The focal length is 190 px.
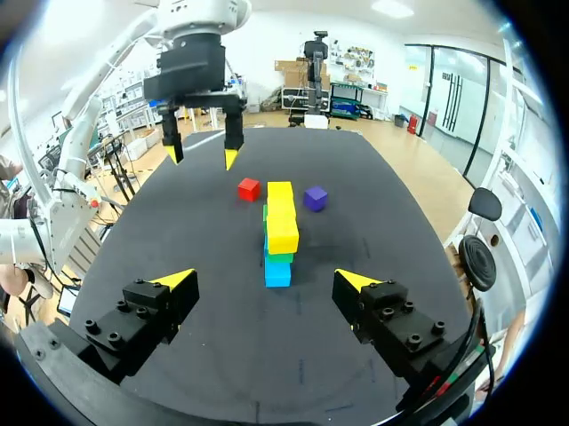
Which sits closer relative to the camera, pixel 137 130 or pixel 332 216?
pixel 332 216

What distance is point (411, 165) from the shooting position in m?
2.02

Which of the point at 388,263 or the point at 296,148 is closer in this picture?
the point at 388,263

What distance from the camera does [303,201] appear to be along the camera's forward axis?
0.35m

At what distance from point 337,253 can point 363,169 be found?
279mm

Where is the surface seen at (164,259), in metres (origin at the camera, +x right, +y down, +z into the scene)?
(-0.171, 0.083, 0.252)

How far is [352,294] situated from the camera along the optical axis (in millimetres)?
77

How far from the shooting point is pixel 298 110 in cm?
338.5

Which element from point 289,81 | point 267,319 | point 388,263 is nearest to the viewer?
point 267,319

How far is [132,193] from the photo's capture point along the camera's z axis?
1.25 meters

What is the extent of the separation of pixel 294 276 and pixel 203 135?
61.4cm

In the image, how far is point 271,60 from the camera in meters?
3.09

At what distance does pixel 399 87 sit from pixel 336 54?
1925 mm

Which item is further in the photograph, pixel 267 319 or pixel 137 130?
pixel 137 130

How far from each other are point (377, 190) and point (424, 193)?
188.5 centimetres

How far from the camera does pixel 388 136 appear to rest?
2841mm

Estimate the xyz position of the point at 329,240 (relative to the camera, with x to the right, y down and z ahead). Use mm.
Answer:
(88, 53, 282)

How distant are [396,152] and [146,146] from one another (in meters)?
3.96

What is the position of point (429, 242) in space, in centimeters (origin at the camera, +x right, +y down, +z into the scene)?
(29.8, 6.8, 25.9)

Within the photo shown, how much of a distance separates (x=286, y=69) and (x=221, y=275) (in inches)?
159.29

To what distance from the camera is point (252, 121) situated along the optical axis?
321.0 centimetres

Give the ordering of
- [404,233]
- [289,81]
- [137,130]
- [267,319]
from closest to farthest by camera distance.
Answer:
[267,319]
[404,233]
[289,81]
[137,130]

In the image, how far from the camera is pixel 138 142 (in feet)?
7.59
